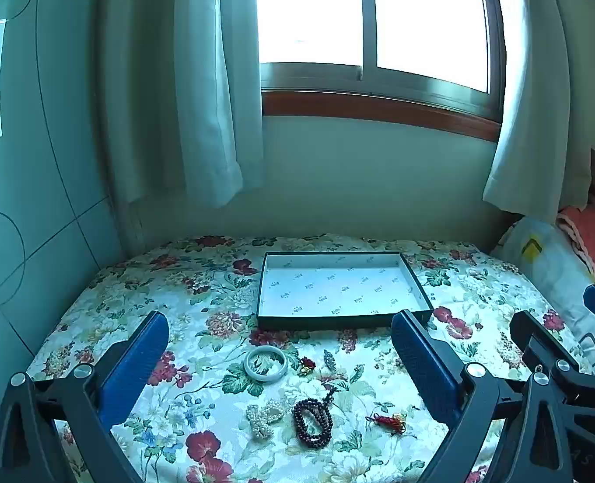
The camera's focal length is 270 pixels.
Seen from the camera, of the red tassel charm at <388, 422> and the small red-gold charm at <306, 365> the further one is the small red-gold charm.
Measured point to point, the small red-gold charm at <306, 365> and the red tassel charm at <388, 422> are 16 cm apart.
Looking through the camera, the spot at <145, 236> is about 85 cm away.
